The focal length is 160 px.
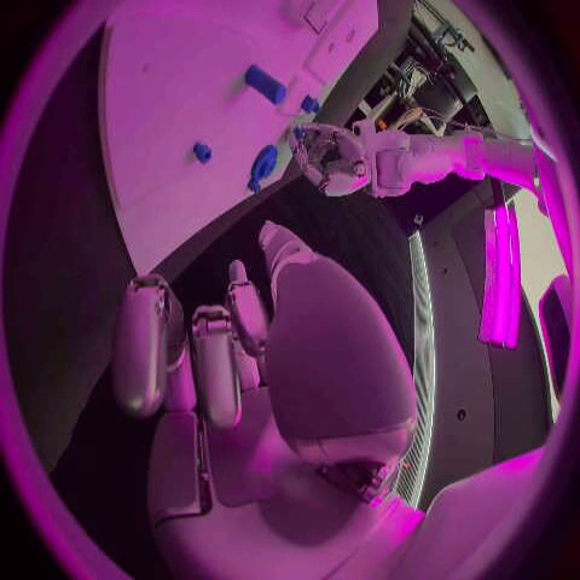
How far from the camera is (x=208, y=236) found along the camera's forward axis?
0.969 feet

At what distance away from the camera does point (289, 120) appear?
22.2cm

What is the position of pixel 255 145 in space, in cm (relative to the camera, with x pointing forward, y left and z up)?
(20.7, 4.5, 17.4)

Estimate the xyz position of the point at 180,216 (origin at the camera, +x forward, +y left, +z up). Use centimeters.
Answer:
(17.2, 13.2, 7.3)

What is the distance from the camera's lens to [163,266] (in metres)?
0.215

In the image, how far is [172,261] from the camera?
0.230 m

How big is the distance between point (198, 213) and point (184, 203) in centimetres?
4.4

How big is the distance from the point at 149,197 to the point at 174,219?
0.191ft

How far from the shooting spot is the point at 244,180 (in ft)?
0.852

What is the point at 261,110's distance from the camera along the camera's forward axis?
15.5cm

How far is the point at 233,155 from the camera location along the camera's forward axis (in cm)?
18.1

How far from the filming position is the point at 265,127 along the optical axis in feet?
0.622

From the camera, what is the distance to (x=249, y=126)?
0.531 ft

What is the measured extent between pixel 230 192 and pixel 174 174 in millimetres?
135

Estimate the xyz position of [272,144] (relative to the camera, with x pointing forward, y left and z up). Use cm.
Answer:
(24.6, 2.3, 20.7)

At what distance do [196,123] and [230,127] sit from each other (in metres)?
0.050

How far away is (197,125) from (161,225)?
9.7 centimetres
